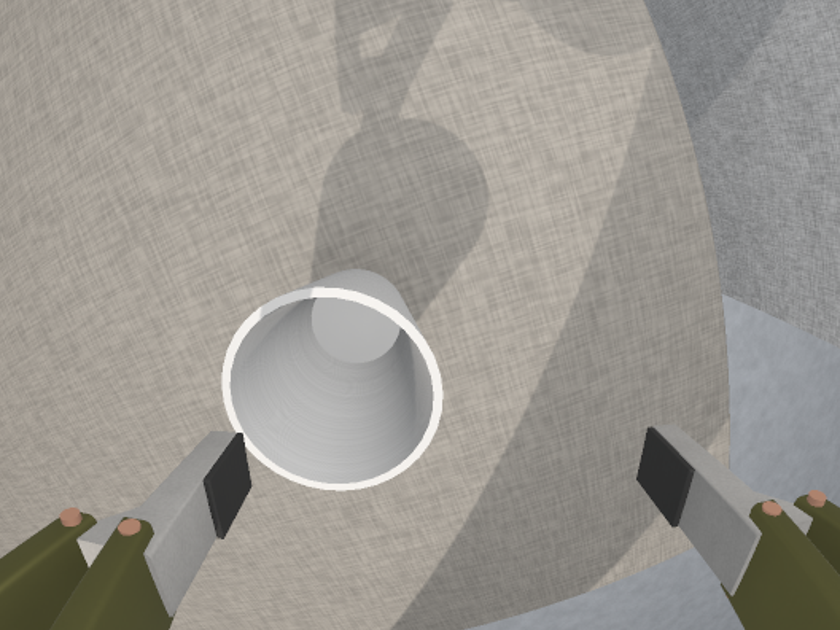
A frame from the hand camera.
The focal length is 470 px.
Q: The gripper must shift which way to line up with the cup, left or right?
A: Left.
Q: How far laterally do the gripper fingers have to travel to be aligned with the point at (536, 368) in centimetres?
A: Right: 5.7 centimetres.
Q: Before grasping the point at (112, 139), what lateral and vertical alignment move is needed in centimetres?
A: Left: 17.1 centimetres and up: 11.2 centimetres.
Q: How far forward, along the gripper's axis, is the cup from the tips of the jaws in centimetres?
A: Roughly 9.7 centimetres.
